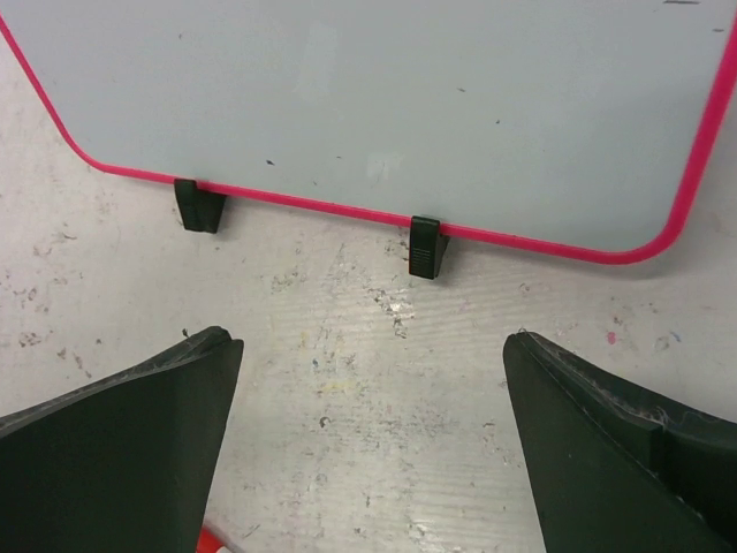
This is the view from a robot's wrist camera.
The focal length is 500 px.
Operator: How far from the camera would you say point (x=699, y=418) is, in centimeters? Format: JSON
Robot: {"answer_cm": 7.8}
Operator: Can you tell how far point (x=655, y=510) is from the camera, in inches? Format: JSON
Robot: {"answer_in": 2.7}
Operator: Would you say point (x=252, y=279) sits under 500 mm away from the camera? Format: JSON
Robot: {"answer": true}
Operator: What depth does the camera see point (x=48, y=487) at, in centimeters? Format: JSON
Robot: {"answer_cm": 6.4}
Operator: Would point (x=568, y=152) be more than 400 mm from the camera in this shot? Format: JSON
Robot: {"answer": false}
